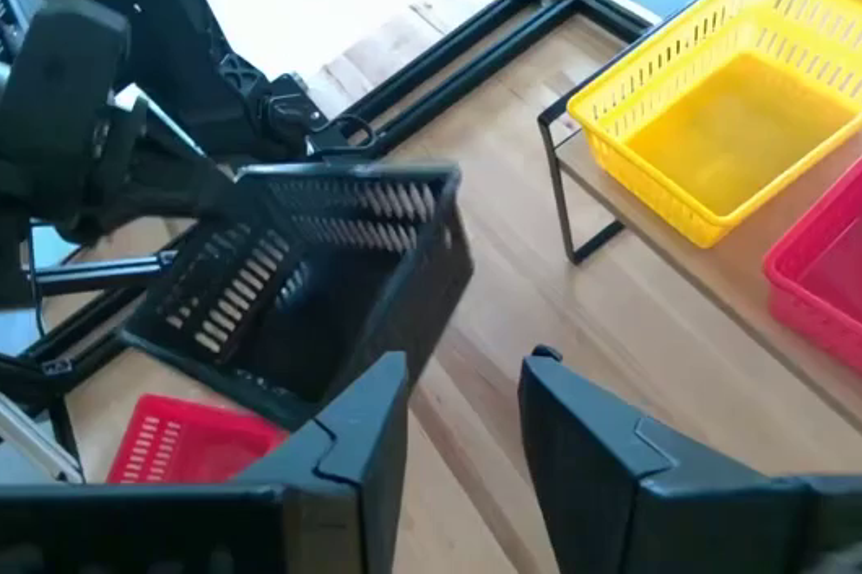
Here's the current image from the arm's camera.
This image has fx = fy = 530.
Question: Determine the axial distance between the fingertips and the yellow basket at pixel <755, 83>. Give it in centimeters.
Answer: Around 26.2 centimeters to go.

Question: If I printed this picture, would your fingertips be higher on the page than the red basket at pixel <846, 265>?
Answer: No.

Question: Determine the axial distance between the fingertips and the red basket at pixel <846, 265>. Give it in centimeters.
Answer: Around 17.0 centimeters to go.

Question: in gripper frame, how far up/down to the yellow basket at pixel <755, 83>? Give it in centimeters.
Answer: It's 5.8 centimeters up in the gripper's frame.

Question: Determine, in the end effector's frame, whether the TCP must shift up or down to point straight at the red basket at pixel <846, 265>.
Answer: Shift down.

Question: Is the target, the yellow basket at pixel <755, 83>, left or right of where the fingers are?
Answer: Right, judging by the image.

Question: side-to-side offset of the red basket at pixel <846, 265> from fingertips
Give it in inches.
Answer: About 8.7 inches to the right, I think.

